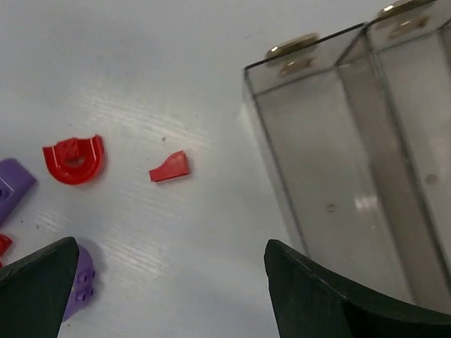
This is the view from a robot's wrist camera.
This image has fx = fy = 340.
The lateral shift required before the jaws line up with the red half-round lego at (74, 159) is 9 cm to the left.
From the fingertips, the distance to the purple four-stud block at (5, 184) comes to 21 cm.
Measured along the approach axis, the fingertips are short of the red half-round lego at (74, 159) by 14 cm.
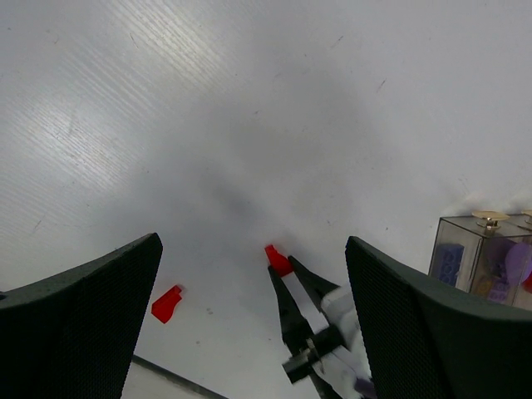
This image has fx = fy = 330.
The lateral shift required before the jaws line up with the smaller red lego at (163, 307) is 9 cm to the left.
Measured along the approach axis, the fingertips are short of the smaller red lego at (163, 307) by 4 cm.
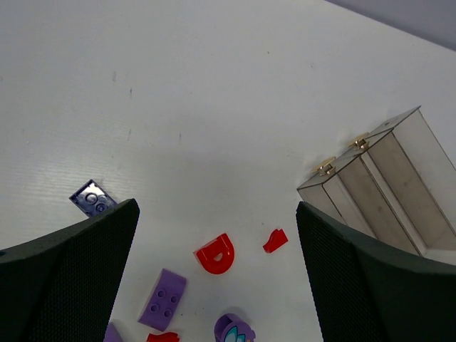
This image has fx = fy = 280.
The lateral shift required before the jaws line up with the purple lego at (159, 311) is 7 cm to the left.
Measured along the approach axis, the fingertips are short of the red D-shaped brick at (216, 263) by 5 cm.
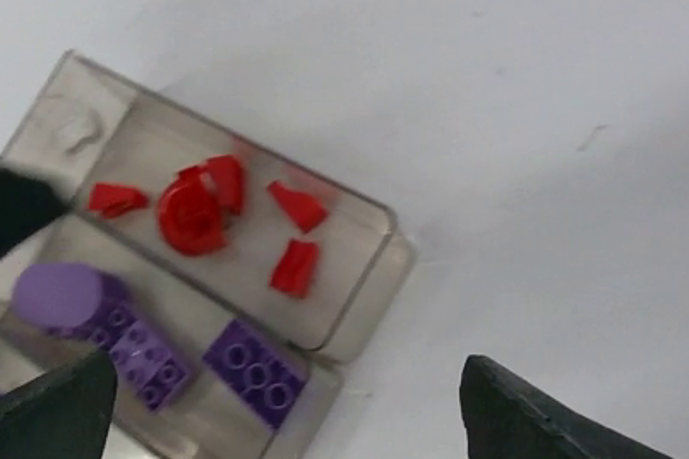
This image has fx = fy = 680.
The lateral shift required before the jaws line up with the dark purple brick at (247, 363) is 3 cm to the left.
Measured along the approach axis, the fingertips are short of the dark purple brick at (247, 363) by 12 cm.
